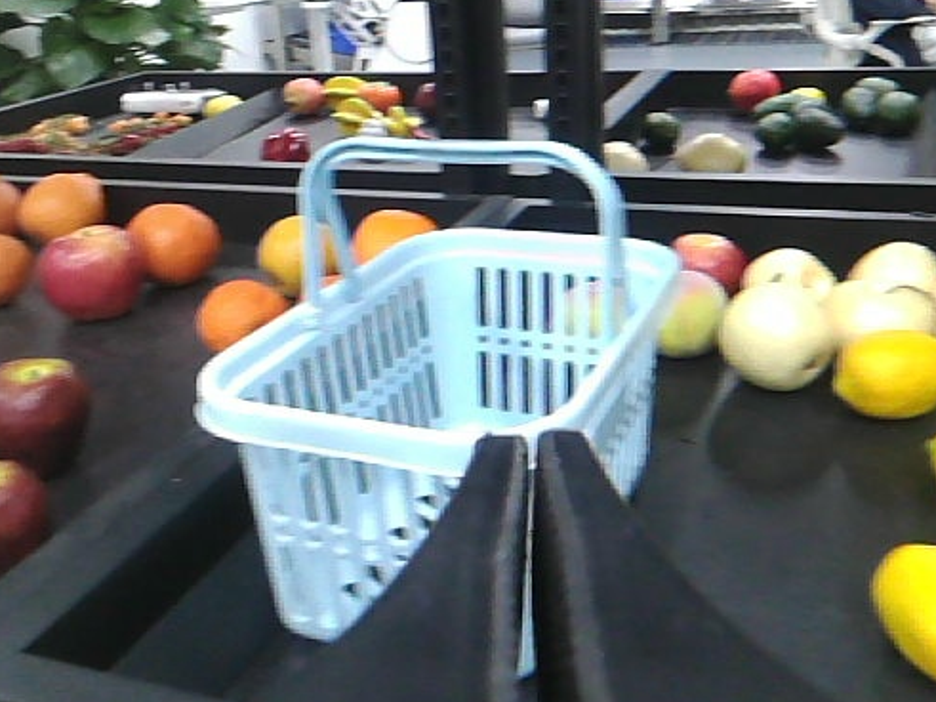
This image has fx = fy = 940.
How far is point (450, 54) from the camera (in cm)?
102.7
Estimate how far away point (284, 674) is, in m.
0.481
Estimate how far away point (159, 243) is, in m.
0.992
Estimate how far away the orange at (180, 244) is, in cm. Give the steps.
Real size ≈ 9.0 cm
Edges: (161, 203), (196, 280)
Size in the image = sqrt((196 - 161)^2 + (280 - 203)^2) = 85 px
Depth = focal length * real size / size in the image = 940 * 9.0 / 85 = 99.5 cm
